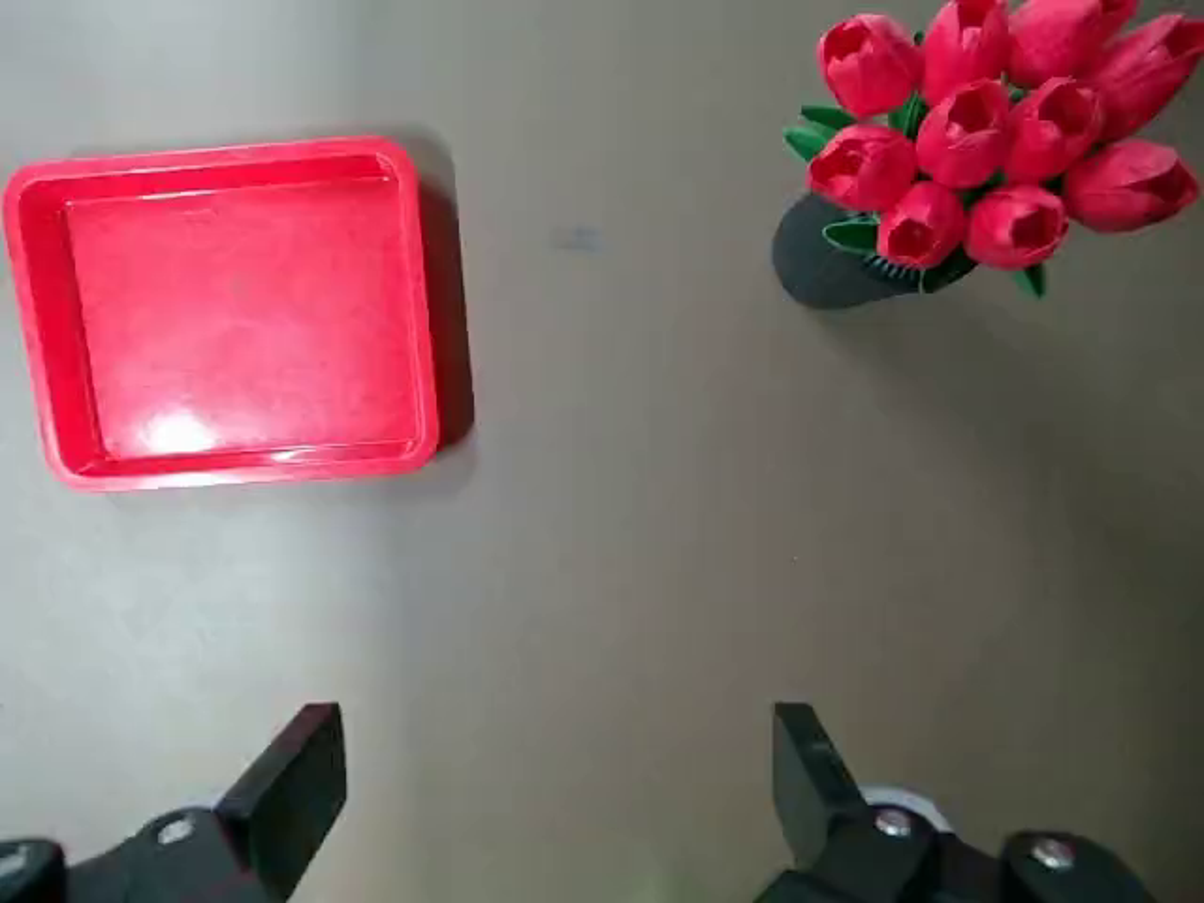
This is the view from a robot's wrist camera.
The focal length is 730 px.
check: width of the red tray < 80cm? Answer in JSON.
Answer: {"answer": true}
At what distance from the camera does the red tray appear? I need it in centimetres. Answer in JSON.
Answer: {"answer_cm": 60.5}
